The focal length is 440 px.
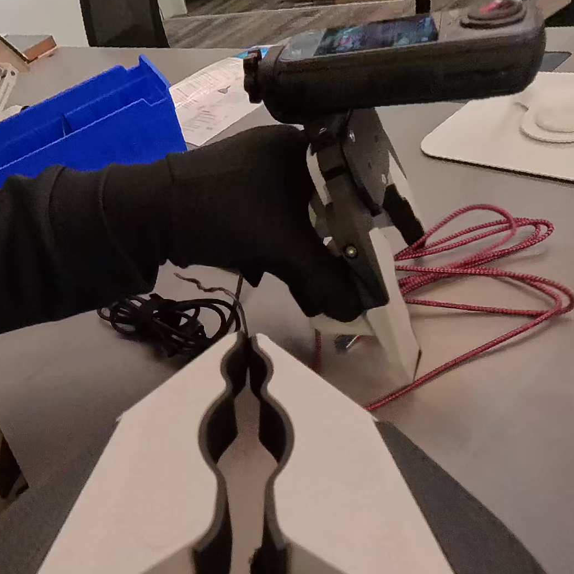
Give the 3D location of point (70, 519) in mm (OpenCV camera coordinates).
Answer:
(-36, 38, 63)

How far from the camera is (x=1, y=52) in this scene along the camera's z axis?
1.098m

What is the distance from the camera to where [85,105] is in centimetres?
70.5

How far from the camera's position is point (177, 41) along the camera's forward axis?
444.4 centimetres

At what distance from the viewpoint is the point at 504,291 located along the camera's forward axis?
334 millimetres

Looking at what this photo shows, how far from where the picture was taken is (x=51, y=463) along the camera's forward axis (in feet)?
0.995

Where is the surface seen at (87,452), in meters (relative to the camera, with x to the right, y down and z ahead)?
(-0.039, 0.033, 0.079)

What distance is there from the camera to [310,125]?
0.809 feet

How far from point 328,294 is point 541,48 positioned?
0.137 m

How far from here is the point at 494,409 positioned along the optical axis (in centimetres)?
26.4

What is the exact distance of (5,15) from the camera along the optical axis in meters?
4.390

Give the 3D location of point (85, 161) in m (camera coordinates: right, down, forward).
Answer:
(-0.243, -0.139, 0.551)

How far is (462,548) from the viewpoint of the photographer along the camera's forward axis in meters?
0.064

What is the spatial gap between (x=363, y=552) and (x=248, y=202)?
0.214 meters
